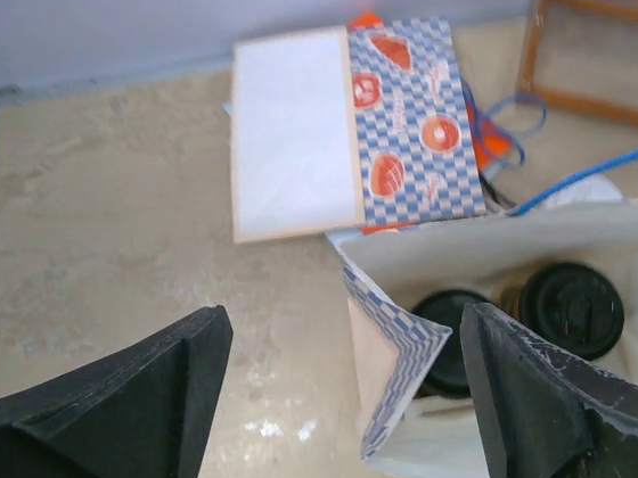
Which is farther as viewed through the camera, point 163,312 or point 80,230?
point 80,230

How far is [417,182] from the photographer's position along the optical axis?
528 millimetres

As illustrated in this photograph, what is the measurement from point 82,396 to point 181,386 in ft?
0.112

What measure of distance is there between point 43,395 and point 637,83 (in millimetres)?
703

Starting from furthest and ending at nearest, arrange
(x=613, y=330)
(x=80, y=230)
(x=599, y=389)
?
1. (x=80, y=230)
2. (x=613, y=330)
3. (x=599, y=389)

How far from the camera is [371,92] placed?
57.5 cm

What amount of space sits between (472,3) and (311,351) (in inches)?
19.71

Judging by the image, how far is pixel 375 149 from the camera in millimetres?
548

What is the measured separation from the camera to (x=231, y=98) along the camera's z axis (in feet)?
2.052

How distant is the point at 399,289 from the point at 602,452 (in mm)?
315

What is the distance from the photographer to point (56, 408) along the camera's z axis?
0.254 feet

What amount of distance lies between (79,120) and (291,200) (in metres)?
0.297

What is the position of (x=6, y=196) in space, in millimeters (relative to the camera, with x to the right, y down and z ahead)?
(-360, -50, 605)

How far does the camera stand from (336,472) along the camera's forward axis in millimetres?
466

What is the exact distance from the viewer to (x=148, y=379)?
0.100 m

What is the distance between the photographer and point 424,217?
514mm

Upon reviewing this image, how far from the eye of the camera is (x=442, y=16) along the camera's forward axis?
0.649 meters

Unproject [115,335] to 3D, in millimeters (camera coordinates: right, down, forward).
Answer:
(-209, 100, 535)

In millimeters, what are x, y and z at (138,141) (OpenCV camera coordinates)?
(-216, -118, 616)

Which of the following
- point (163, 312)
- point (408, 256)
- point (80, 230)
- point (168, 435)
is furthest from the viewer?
point (80, 230)

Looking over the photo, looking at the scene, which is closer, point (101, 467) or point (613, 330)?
point (101, 467)

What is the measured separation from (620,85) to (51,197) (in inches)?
27.76

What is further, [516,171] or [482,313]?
[516,171]
